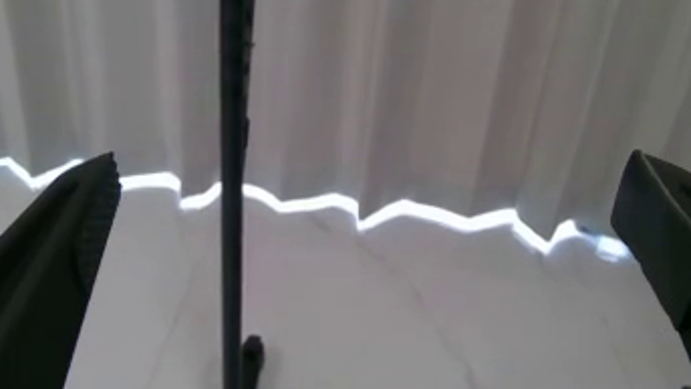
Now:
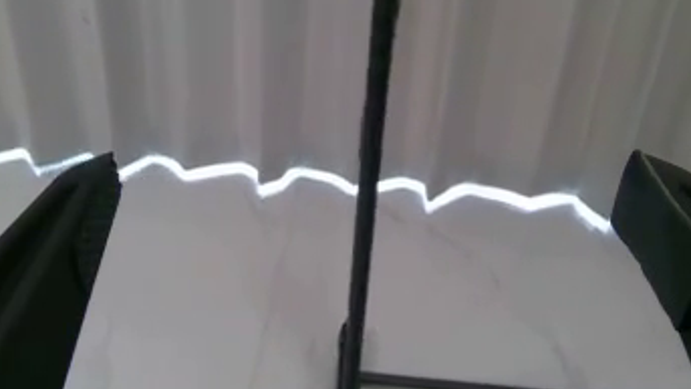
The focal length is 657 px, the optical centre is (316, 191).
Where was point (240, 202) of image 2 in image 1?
[162, 216]
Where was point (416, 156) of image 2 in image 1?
[347, 172]
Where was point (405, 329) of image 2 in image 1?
[315, 350]
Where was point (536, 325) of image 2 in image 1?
[452, 349]
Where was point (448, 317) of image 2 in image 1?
[359, 338]
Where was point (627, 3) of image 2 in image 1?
[561, 14]
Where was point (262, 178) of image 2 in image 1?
[185, 191]
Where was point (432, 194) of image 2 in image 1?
[364, 213]
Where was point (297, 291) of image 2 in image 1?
[204, 307]
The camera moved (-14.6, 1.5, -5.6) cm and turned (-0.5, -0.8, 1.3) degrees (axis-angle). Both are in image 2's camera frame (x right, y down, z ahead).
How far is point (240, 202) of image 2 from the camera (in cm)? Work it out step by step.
In image 1: (162, 216)
Lens distortion: small
Without the rotation = (162, 216) rotated by (0.5, 0.8, -1.3) degrees = (172, 214)
Parallax in x = 172 − 240 = -68 px
Pixels from centre = 172 − 316 = -144 px
Depth = (focal length × move right − pixels from centre × move ahead) / parallax = (657 × (-14.6) − (-144) × (-5.6)) / (-68) = (-9592.2 − 806.4) / (-68) = -10398.6 / (-68) = 152.9 cm
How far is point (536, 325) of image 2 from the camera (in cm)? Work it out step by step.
In image 1: (452, 349)
Lens distortion: small
Without the rotation = (452, 349) rotated by (0.5, 0.8, -1.3) degrees = (465, 340)
Parallax in x = 465 − 536 = -71 px
Pixels from centre = 465 − 316 = 149 px
Depth = (focal length × move right − pixels from centre × move ahead) / parallax = (657 × (-14.6) − 149 × (-5.6)) / (-71) = (-9592.2 − (-834.4)) / (-71) = -8757.8 / (-71) = 123.3 cm
